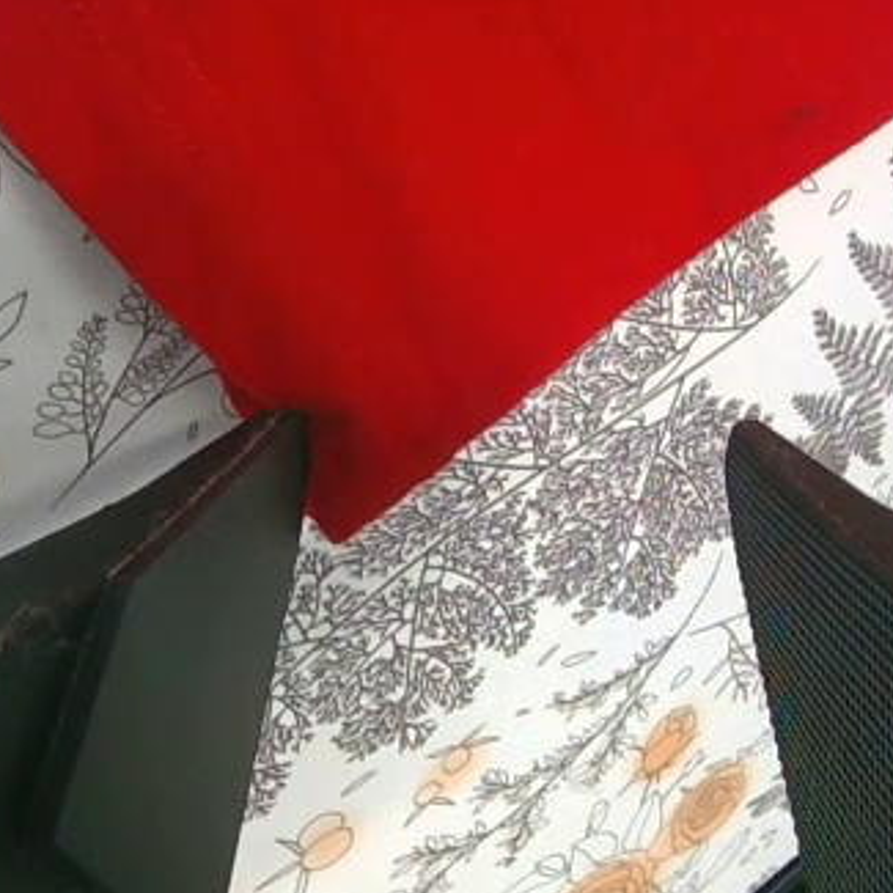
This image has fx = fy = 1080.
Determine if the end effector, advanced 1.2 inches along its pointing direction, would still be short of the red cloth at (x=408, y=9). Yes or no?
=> Yes
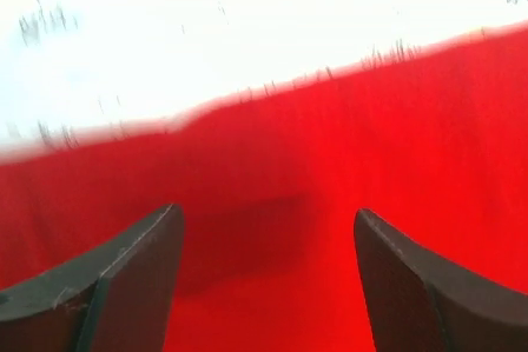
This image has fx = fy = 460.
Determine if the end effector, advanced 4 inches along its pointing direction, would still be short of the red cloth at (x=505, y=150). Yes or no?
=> No
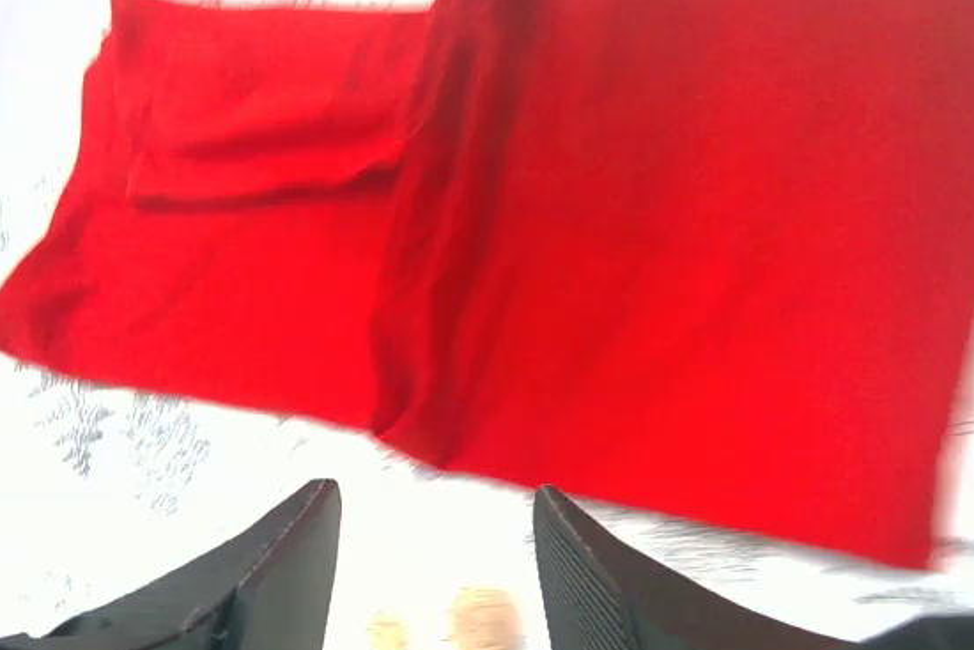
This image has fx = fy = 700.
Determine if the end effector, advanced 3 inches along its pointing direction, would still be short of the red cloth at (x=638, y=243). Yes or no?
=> Yes
